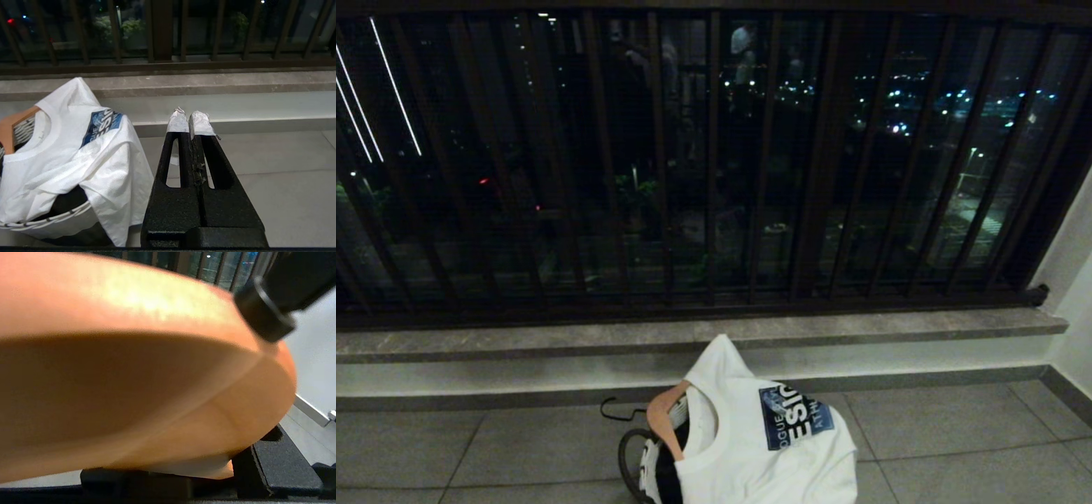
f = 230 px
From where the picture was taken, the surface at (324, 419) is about 152 cm away.
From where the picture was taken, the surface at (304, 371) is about 154 cm away.
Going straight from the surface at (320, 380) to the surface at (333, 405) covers 18 cm.
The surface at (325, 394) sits 148 cm from the camera.
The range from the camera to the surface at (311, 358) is 147 cm.
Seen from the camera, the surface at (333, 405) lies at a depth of 145 cm.
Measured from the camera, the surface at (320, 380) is 147 cm away.
